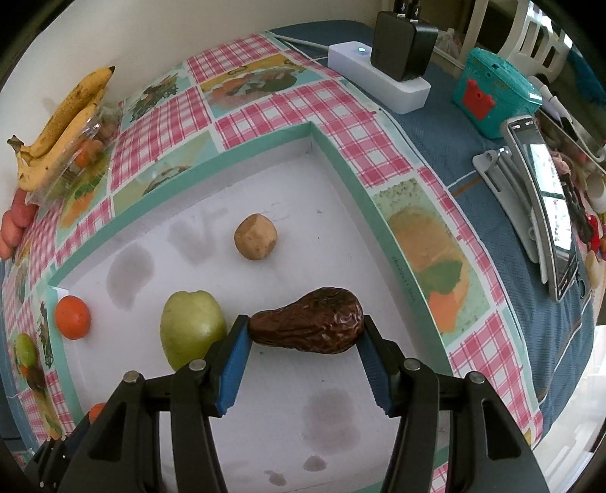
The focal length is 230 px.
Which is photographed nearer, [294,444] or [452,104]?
[294,444]

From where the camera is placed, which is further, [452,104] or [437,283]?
[452,104]

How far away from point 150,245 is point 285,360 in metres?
0.13

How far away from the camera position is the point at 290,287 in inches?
5.33

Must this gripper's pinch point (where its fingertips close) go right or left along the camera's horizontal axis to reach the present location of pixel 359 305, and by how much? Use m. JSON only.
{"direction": "right", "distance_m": 0.024}

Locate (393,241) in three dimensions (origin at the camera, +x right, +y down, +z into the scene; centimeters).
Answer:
(4.6, -1.0, 11.1)

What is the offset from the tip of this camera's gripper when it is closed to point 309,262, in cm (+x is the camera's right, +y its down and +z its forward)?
(0.3, -3.5, 0.9)

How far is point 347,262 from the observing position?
137 millimetres

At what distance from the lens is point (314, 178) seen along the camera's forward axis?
0.15 metres

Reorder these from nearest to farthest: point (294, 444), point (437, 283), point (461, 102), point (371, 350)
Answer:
point (371, 350) < point (294, 444) < point (437, 283) < point (461, 102)

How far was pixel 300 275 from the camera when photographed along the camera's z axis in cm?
13.7

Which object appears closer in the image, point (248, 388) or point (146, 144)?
point (248, 388)

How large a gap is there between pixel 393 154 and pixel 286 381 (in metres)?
0.18

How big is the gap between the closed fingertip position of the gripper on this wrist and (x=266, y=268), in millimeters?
40

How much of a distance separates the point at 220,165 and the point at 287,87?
0.373ft

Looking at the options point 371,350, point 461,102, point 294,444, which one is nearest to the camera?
point 371,350

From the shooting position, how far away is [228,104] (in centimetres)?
17.5

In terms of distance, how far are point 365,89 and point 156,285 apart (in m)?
0.25

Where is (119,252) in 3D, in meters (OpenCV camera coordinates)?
(-0.154, -0.007, 0.151)

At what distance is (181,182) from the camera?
0.14 metres

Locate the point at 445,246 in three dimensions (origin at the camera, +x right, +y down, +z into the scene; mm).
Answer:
(99, -10, 138)

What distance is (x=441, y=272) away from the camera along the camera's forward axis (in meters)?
0.13

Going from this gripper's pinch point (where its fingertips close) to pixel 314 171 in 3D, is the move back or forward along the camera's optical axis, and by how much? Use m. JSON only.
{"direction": "forward", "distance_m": 0.025}

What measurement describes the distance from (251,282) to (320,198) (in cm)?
7.0

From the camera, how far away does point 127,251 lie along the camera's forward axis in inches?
5.92

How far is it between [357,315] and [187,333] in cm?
7.9

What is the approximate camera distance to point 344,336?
9.4 centimetres
